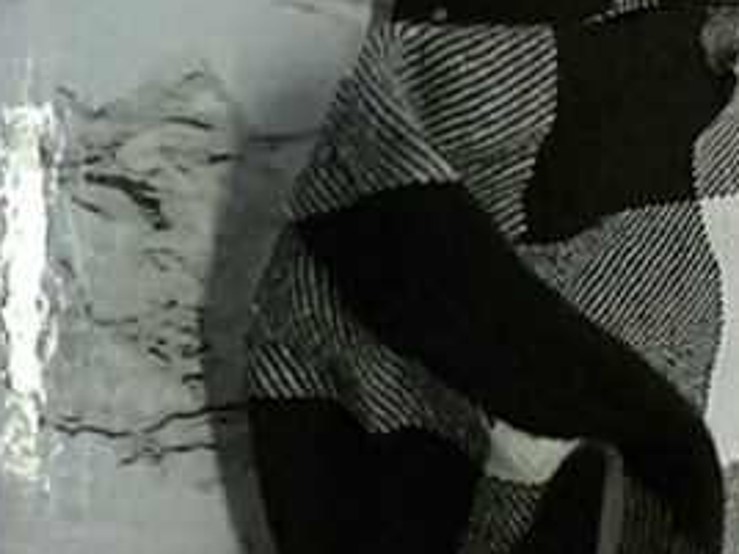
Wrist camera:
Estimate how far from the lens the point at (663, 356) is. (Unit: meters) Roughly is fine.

around 0.11 m

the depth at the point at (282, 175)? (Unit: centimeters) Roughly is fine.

around 10 cm

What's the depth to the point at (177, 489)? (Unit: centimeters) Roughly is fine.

around 10 cm

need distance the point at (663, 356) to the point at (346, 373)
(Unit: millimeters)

around 45 mm

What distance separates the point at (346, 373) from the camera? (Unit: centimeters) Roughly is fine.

around 9 cm

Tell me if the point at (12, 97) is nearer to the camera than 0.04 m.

nope

